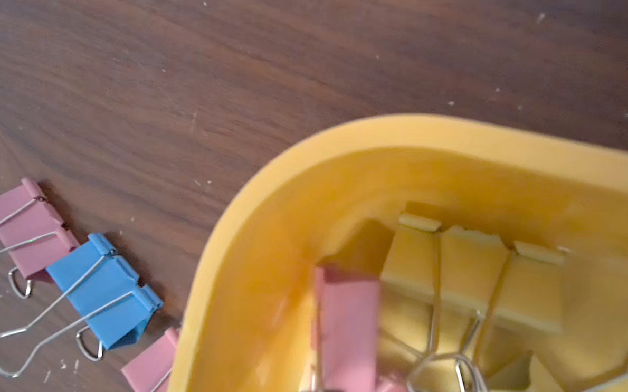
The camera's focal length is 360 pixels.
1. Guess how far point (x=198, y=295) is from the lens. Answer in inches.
Roughly 3.4 inches from the viewpoint.
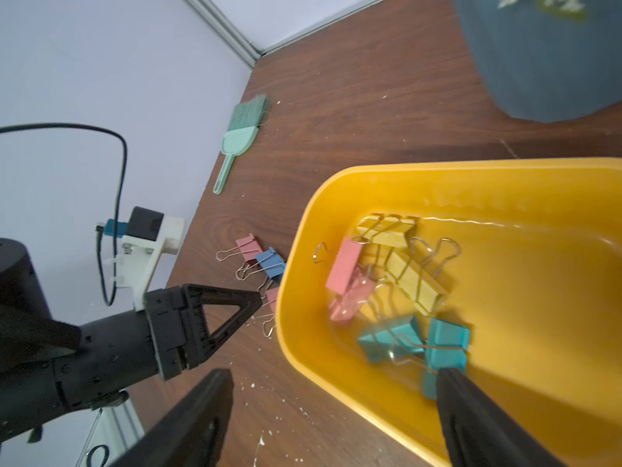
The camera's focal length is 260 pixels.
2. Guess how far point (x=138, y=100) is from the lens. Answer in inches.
Roughly 20.3 inches from the viewpoint.
